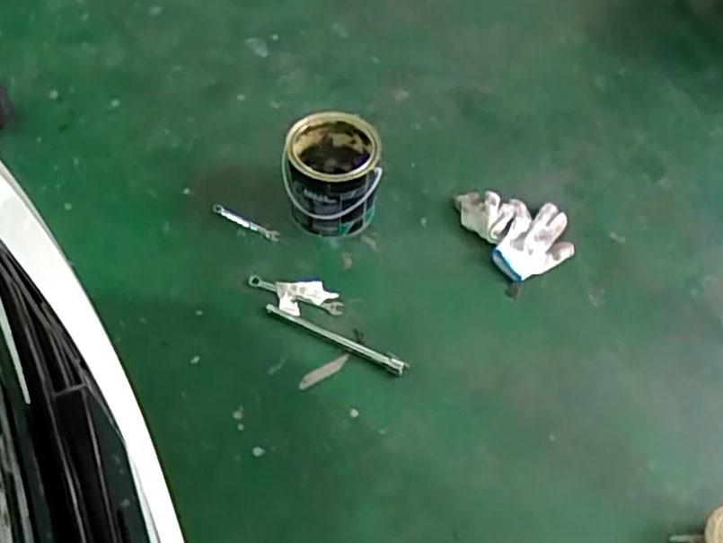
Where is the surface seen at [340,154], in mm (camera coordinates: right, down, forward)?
(-37, -209, 1229)

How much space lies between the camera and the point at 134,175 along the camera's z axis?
1.19 meters

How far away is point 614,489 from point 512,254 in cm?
41.3

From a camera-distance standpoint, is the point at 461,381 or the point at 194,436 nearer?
the point at 194,436

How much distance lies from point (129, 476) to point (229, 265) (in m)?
0.72

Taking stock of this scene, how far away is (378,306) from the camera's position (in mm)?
1150

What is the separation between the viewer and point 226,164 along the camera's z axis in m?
1.26

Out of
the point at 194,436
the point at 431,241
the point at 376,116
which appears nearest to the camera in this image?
the point at 194,436

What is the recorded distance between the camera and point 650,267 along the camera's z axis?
1.28 meters

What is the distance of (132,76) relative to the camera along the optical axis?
54.71 inches

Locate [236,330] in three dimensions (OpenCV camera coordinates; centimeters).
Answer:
(-20.0, 9.4, 110.5)

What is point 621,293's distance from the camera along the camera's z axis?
1.24 metres

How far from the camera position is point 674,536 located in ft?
3.21

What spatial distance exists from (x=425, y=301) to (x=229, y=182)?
40.7cm

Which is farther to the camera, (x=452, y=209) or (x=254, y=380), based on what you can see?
(x=452, y=209)

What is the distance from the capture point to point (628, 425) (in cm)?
107.0

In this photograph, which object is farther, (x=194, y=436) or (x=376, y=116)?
(x=376, y=116)

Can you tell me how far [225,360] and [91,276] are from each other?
251 millimetres

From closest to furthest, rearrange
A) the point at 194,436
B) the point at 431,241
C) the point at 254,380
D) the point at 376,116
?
the point at 194,436 → the point at 254,380 → the point at 431,241 → the point at 376,116

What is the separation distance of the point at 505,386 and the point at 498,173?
468mm

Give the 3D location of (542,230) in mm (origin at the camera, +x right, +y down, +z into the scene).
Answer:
(325, -73, 1234)

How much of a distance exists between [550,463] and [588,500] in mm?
73

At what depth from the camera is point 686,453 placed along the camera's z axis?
3.464 ft
